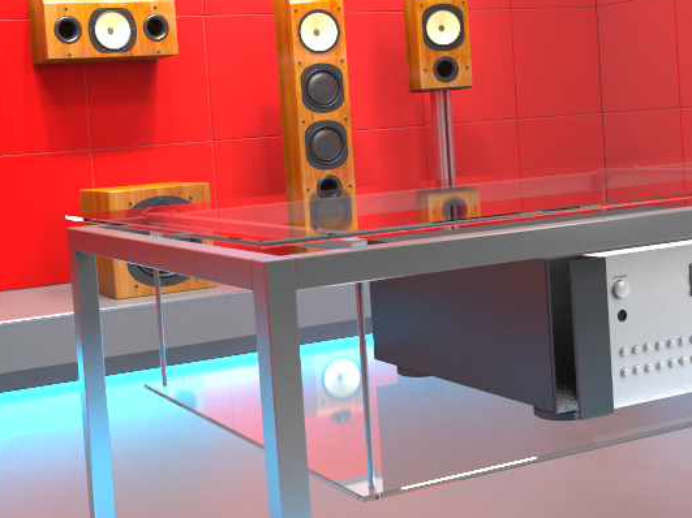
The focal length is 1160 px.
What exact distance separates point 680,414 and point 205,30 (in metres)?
3.68

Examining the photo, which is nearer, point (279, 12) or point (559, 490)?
point (559, 490)

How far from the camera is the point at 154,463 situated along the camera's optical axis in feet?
9.08

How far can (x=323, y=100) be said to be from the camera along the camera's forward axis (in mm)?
4213

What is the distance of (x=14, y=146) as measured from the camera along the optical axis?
13.8ft

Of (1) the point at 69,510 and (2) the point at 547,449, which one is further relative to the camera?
(1) the point at 69,510

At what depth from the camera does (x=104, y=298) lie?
3.85 m

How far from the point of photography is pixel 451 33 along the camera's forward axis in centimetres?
444

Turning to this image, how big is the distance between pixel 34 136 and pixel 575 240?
3.54 m

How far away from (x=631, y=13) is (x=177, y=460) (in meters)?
3.41

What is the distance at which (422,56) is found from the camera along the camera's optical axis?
14.5ft

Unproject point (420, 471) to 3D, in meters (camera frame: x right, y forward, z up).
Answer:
(0.06, 0.98, -0.18)

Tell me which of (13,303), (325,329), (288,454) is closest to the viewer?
(288,454)

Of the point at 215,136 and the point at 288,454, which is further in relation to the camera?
the point at 215,136

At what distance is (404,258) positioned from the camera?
0.91 meters

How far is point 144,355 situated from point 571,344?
9.69 feet

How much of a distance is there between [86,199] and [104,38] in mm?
608

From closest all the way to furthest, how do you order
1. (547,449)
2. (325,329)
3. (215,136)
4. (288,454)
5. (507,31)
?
(288,454) → (547,449) → (325,329) → (215,136) → (507,31)

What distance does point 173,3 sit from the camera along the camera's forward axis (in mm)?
4218

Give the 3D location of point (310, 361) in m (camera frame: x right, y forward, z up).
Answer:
(-0.04, 1.46, -0.13)

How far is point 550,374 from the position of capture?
3.54 feet

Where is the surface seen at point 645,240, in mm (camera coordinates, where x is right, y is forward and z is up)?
(262, 1030, 17)

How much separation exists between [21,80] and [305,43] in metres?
1.06
